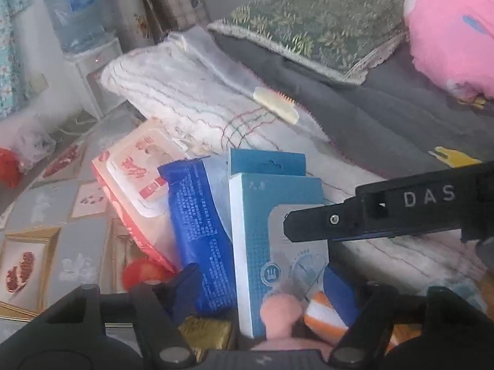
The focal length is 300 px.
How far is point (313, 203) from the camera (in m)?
0.211
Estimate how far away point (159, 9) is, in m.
1.275
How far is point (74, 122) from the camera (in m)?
1.341
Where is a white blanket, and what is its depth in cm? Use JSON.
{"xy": [161, 81], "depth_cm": 33.4}
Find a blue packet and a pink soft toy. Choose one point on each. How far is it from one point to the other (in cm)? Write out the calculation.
Blue packet: at (197, 182), depth ≈ 21.2 cm
Pink soft toy: at (280, 311), depth ≈ 17.5 cm
Offset in the image plane ≈ 10.1 cm
Depth offset = 21.2 − 17.5 = 3.7 cm
Distance = √(offset in the image plane² + depth offset²) = √(10.1² + 3.7²) = 10.8 cm
